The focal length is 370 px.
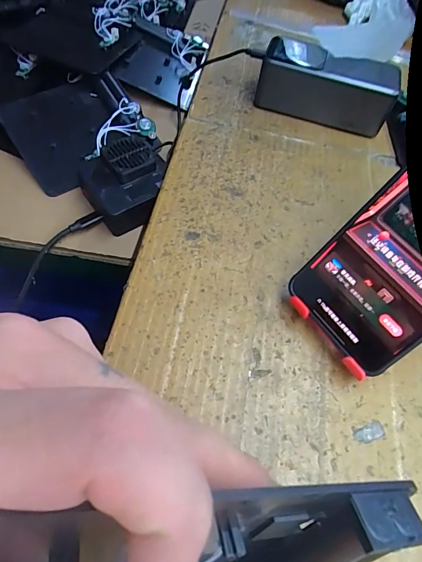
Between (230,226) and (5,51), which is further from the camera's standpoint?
(5,51)

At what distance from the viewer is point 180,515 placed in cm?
6.2

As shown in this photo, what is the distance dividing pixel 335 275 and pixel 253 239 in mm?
79

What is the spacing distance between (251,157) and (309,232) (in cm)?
9.3

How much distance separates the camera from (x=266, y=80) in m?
0.36

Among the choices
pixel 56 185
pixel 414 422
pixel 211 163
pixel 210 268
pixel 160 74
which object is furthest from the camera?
pixel 160 74

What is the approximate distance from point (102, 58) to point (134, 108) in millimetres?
82

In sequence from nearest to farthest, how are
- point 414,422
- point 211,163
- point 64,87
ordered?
point 414,422, point 211,163, point 64,87

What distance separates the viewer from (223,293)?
0.26 m

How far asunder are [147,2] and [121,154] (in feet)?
1.17

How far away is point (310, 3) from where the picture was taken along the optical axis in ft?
1.75

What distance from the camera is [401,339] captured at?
206mm

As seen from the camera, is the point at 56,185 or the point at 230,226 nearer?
the point at 230,226

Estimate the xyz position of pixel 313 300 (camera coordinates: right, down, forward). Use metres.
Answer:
(0.065, 0.013, 0.233)

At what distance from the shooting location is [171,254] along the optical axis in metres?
0.27

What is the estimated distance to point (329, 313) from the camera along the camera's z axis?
0.748ft

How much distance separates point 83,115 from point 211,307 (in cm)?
27.7

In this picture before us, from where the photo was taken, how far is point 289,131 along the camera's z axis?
1.182ft

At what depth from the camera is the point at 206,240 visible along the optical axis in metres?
0.28

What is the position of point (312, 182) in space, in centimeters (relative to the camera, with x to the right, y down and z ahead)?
(8.9, -8.7, 32.4)

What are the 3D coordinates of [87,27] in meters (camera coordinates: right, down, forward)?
(-0.150, -0.308, 0.445)

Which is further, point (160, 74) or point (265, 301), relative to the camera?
point (160, 74)

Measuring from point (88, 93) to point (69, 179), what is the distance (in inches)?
4.45
